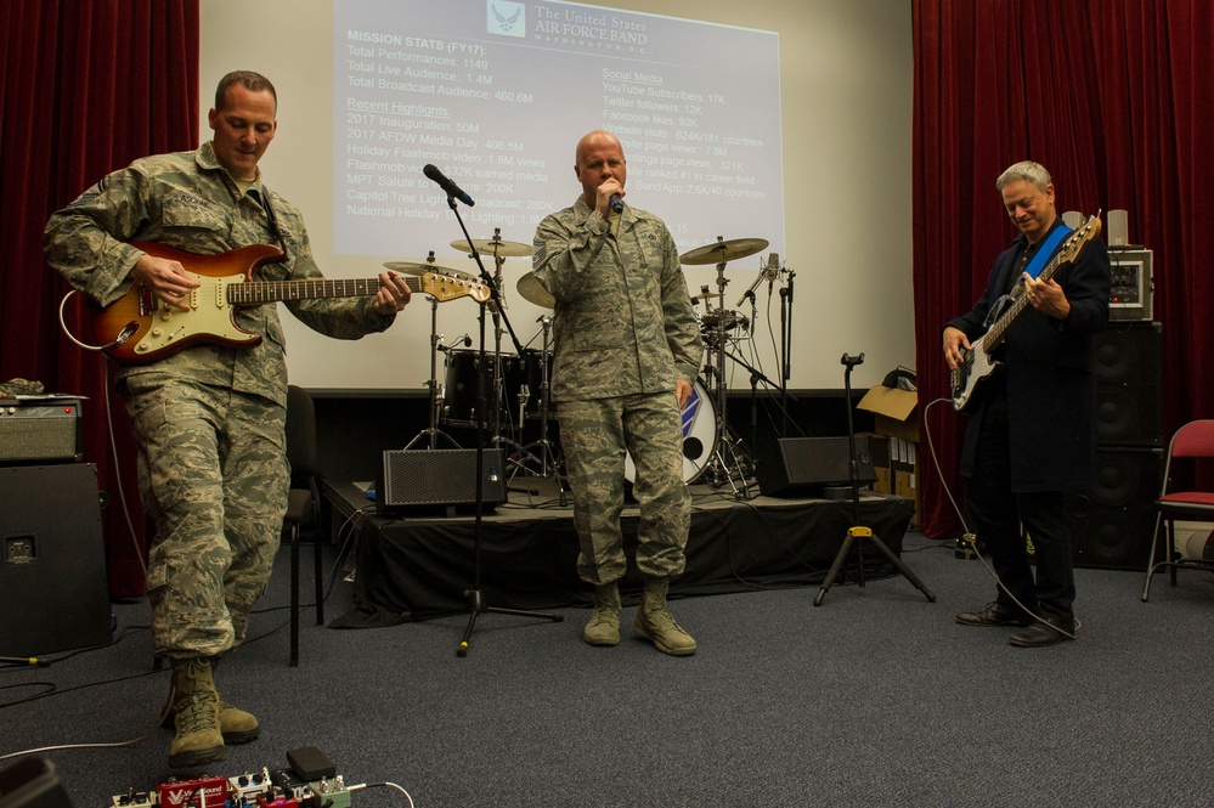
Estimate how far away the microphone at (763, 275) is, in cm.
533.4
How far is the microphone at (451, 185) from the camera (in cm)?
278.3
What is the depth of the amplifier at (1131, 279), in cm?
436.3
